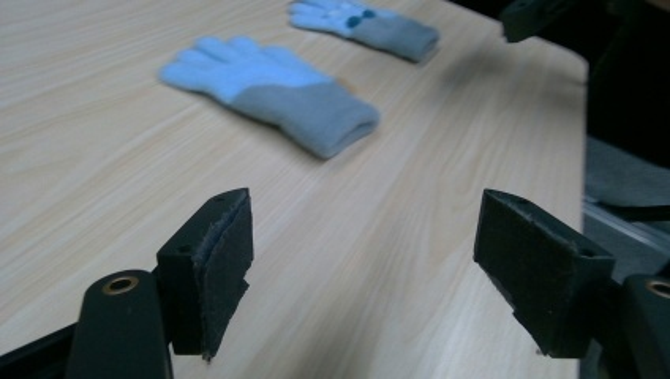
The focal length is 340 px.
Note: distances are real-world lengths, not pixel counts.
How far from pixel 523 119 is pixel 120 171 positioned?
0.887ft

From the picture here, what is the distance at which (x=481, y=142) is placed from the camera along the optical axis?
0.761 feet

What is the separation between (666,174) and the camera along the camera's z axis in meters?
1.442

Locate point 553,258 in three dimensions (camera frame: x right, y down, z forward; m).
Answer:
(0.046, 0.014, 0.071)

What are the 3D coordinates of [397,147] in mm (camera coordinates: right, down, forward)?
(38, -26, 212)

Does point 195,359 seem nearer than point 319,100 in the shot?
Yes

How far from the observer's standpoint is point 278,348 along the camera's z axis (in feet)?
0.409

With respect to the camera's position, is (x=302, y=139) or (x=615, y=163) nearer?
(x=302, y=139)

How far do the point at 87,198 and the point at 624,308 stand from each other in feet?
0.603

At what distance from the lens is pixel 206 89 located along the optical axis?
20.2cm

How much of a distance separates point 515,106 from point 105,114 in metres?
0.284

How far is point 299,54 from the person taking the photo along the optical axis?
0.262 metres

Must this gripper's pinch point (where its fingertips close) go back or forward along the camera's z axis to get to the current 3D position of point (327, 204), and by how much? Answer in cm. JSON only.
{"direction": "forward", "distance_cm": 5.8}

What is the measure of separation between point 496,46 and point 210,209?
0.359m

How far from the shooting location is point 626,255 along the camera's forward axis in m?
1.160

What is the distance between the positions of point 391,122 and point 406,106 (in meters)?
0.025

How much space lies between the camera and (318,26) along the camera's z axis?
290 millimetres

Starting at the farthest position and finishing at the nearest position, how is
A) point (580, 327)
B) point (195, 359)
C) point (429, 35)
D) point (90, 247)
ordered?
1. point (429, 35)
2. point (90, 247)
3. point (195, 359)
4. point (580, 327)

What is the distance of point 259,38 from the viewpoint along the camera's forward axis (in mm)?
267

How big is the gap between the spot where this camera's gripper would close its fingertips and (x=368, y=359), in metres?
0.058

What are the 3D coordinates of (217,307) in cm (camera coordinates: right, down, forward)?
(-2.5, 2.5, 7.3)

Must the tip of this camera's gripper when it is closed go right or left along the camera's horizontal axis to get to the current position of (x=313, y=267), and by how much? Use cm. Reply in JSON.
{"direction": "left", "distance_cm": 1.9}

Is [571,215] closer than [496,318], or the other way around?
[496,318]

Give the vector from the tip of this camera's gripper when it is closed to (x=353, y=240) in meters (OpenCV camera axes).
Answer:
(-0.001, 0.016, 0.047)

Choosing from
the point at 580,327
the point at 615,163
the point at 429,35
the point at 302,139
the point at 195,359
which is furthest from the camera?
the point at 615,163

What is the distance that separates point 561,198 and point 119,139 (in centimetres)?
25.4

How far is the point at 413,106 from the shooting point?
0.245m
